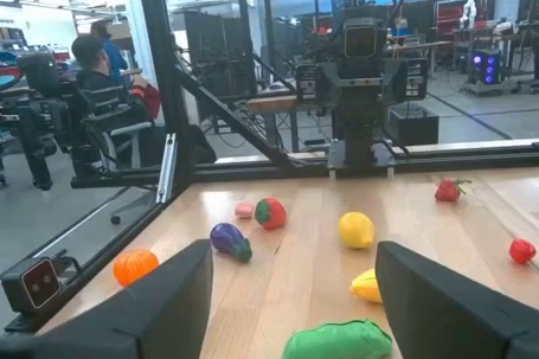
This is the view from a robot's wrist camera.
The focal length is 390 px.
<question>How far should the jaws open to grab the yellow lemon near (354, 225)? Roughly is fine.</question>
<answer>Approximately 4 centimetres</answer>
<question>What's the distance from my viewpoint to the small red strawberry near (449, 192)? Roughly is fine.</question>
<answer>Approximately 58 centimetres</answer>
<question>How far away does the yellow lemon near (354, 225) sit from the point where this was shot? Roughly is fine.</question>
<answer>Approximately 47 centimetres</answer>
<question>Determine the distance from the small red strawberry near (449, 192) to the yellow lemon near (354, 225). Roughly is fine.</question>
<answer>Approximately 21 centimetres</answer>
